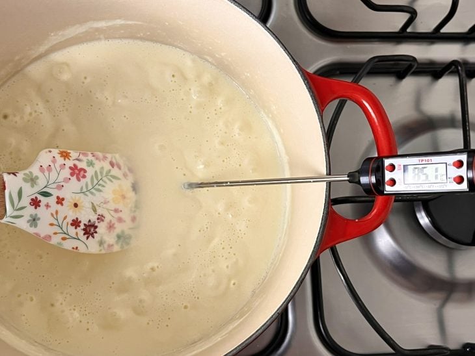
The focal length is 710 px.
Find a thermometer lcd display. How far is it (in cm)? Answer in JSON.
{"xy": [425, 173], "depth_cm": 38.8}
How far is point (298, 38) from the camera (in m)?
0.535
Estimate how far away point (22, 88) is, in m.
0.543
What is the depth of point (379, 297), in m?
0.519
